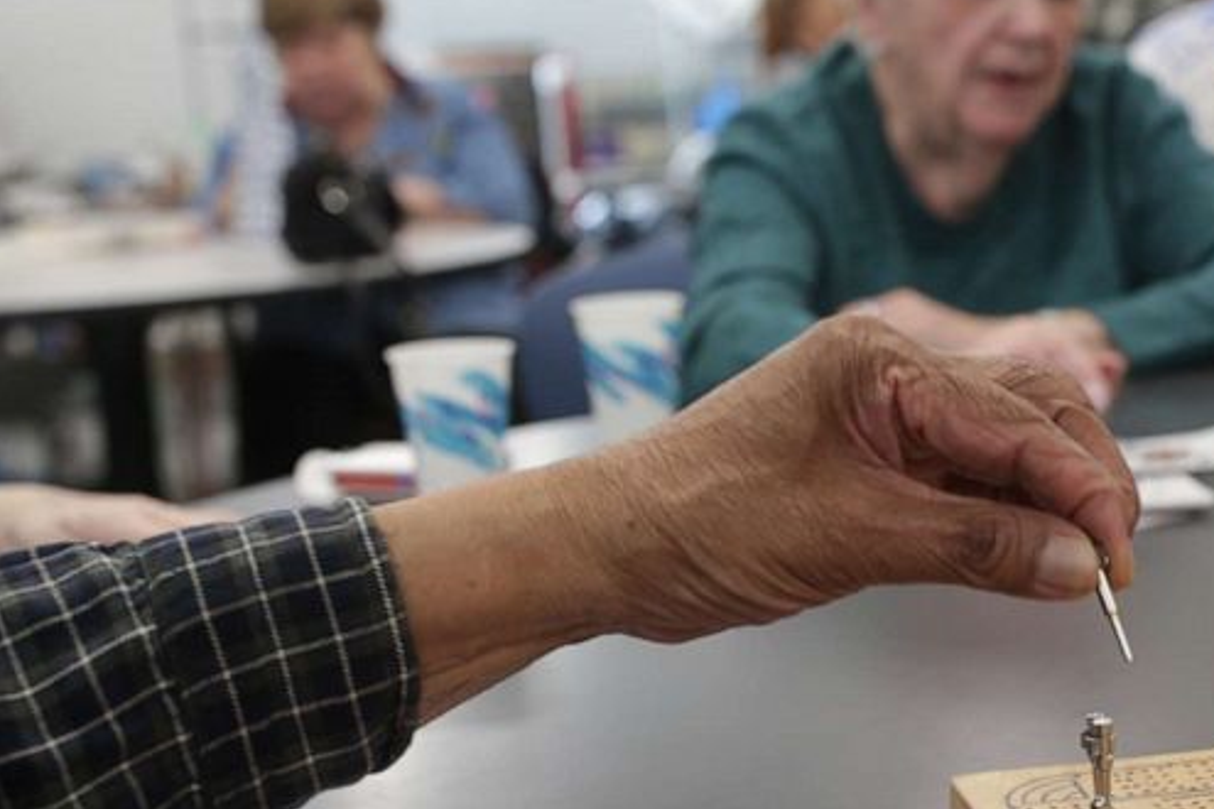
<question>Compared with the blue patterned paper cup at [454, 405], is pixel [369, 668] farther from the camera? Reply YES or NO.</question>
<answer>NO</answer>
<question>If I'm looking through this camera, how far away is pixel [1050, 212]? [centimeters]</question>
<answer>Roughly 285.4 centimeters.</answer>
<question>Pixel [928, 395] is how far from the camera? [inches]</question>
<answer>Roughly 57.2 inches from the viewpoint.</answer>
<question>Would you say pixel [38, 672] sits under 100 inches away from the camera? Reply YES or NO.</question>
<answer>YES</answer>
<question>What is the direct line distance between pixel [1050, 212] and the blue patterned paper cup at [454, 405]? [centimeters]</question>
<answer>About 88.1 centimeters.</answer>
